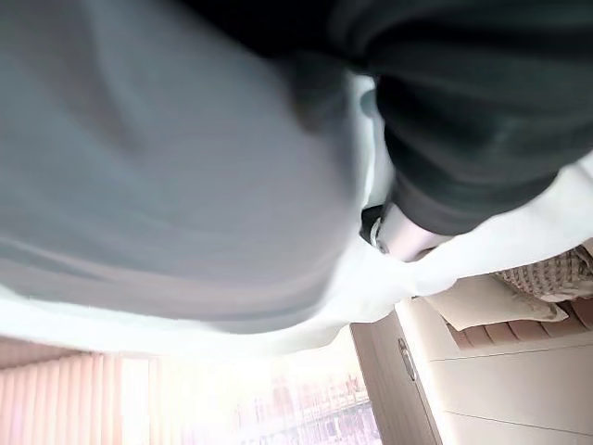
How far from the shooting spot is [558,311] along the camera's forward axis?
96.1 cm

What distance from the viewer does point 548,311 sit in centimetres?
96.0

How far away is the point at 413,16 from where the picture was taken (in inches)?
4.03

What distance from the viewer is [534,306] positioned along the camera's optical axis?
3.203ft

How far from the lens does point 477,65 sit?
0.103 m

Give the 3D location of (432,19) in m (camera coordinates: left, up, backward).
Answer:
(-0.044, 0.076, -0.100)

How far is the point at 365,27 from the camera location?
4.46 inches

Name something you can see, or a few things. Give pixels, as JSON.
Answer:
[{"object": "duvet", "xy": [168, 167]}]

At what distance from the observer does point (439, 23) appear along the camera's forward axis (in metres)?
0.100

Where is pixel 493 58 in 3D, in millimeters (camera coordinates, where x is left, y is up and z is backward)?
(-65, 62, -100)

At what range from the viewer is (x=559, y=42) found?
88 mm
